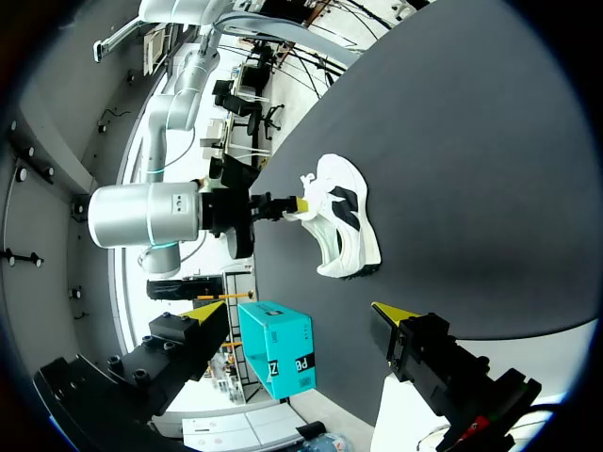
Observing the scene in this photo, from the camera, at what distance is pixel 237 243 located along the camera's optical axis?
11.50 inches

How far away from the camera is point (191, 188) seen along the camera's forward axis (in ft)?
0.84

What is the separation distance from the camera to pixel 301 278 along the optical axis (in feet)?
2.15

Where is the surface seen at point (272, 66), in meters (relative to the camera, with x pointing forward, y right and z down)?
(3.259, -0.592, -3.646)

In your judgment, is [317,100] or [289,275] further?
[317,100]

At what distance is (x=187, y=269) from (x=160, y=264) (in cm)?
299.5

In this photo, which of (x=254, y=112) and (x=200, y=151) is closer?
(x=254, y=112)

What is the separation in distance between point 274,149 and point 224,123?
1.57m

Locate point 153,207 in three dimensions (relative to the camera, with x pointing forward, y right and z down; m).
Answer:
(0.216, -0.199, -0.032)

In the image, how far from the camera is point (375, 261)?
36.5 cm

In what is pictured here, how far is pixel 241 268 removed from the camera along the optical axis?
3.30m

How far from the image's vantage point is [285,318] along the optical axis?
0.58 meters

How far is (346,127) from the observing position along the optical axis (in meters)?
0.45

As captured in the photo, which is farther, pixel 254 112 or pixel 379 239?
pixel 254 112

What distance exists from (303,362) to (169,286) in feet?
6.79

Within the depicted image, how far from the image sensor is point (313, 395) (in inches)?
74.56

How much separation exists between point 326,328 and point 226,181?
2063 millimetres
